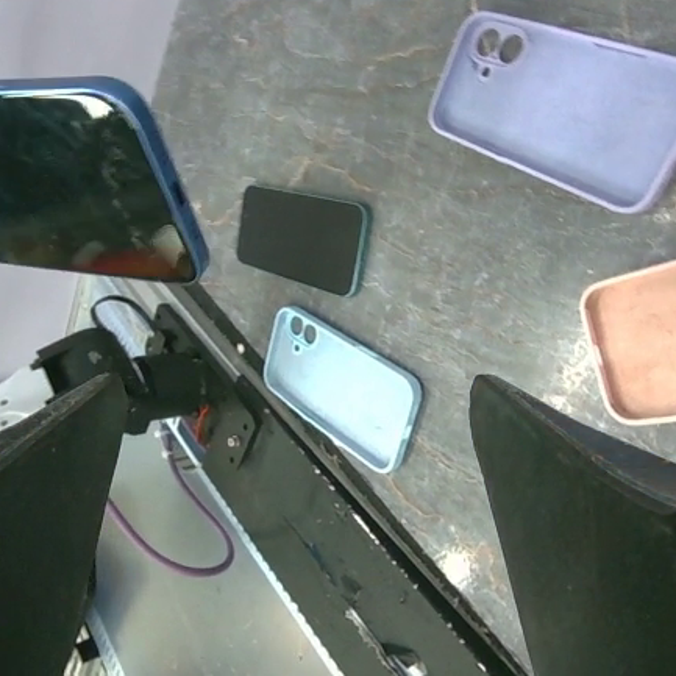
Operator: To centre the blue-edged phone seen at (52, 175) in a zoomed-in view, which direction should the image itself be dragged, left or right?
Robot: right
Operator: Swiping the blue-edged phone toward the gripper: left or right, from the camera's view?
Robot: right
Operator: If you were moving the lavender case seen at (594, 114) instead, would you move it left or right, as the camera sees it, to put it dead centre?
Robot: left
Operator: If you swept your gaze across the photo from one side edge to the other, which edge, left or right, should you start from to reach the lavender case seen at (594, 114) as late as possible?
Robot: left
